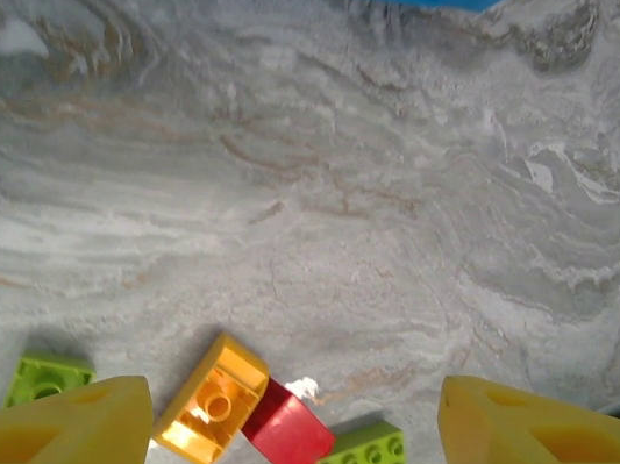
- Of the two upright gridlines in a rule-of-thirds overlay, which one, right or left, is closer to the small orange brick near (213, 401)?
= left
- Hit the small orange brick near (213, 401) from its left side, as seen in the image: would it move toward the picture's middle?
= yes
